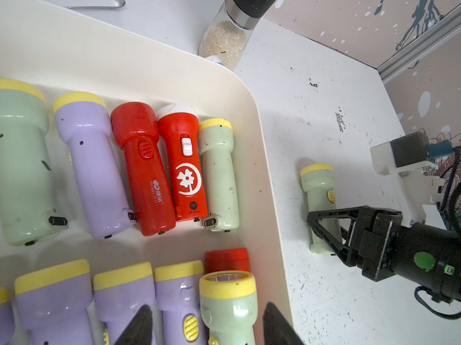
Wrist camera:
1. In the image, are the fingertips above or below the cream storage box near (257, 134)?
below
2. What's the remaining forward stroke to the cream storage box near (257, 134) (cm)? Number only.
17.2
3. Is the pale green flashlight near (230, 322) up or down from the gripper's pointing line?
down
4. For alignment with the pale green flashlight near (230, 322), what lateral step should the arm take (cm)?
right 1.6
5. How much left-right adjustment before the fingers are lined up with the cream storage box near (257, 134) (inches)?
right 2.2
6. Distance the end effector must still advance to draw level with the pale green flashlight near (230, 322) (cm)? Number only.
3.5
